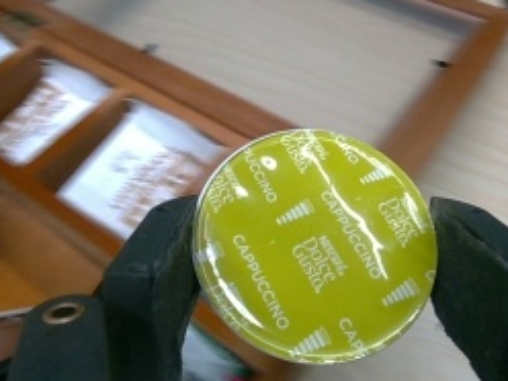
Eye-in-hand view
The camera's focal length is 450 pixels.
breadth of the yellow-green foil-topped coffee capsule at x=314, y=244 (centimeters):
5
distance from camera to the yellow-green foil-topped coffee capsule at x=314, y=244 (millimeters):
88
